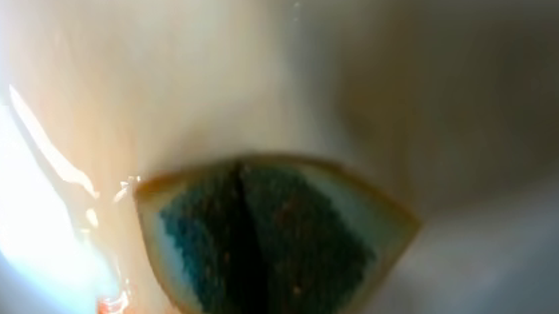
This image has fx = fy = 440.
The spot at pixel (x=504, y=287): less than 5.7 cm from camera?
=> No.
Which is the far one, the spot at pixel (x=463, y=247) or the spot at pixel (x=270, y=247)?
=> I'd go with the spot at pixel (x=463, y=247).
the depth at the spot at pixel (x=155, y=247)?
=> About 8.9 cm.
